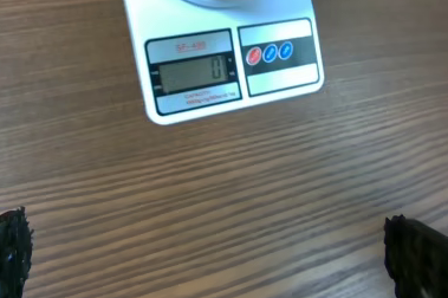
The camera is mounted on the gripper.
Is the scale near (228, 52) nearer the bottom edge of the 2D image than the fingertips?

No.

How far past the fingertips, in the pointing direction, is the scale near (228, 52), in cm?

20.8cm.

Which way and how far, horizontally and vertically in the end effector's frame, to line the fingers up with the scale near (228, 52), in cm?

0.9cm right / 2.5cm down.

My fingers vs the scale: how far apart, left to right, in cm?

0.9cm right.

